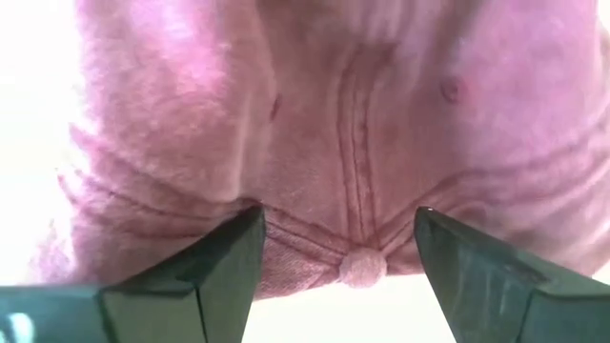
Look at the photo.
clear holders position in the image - no clear holders in this image
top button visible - true
